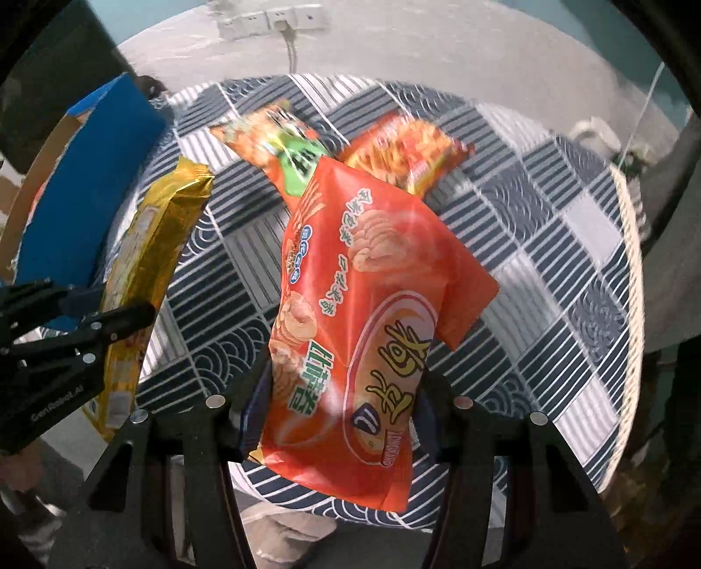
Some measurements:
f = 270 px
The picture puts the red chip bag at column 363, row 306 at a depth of 9.2 cm.
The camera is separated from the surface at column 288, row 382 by 9.4 cm.
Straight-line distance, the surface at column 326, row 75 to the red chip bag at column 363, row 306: 30.2 cm.
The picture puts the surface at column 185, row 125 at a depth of 25.6 cm.
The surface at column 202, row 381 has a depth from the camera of 18.6 cm.
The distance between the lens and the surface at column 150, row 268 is 13.3 cm.
